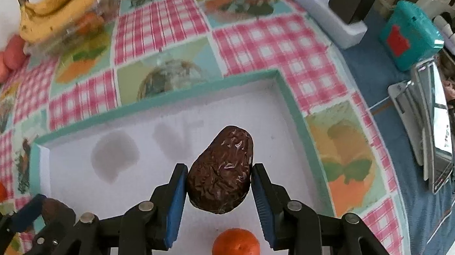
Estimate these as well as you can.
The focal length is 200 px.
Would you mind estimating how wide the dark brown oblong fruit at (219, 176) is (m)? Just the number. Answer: 0.033
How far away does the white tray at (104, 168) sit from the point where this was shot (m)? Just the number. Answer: 0.173
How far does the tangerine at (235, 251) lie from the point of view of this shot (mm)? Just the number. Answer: 115
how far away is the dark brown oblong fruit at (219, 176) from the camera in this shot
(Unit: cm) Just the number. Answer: 10.5
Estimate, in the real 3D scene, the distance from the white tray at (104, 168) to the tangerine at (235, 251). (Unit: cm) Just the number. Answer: 14.6
